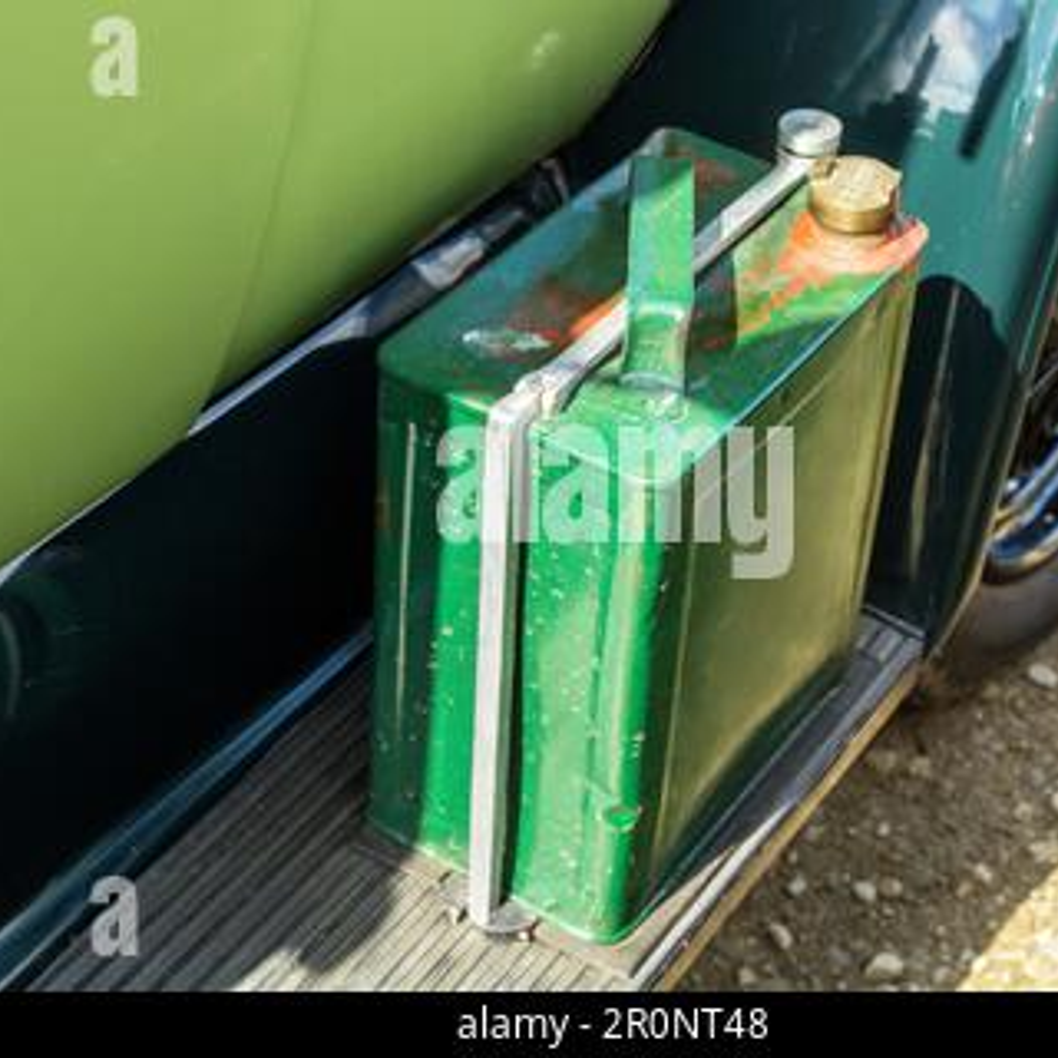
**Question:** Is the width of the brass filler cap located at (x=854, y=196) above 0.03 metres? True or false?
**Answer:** True.

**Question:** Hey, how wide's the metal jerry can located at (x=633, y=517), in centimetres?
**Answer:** 24.1 centimetres.

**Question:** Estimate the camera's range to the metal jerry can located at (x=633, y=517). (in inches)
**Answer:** 58.1 inches.

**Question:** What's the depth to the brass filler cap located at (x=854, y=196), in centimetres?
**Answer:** 161.3 centimetres.

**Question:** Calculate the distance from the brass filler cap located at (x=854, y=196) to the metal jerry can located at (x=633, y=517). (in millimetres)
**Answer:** 234 millimetres.

